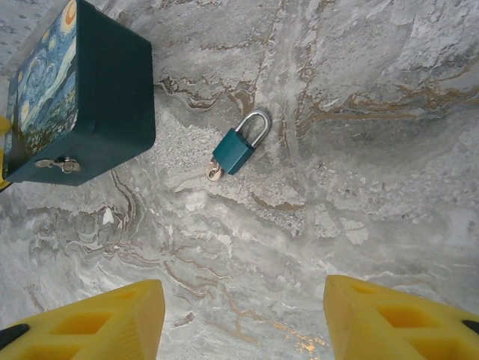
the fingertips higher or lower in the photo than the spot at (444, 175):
lower
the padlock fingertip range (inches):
5
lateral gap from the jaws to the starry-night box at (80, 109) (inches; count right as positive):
-5
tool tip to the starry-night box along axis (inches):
6
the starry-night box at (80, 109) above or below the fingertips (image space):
above
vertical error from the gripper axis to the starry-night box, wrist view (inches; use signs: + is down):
-1
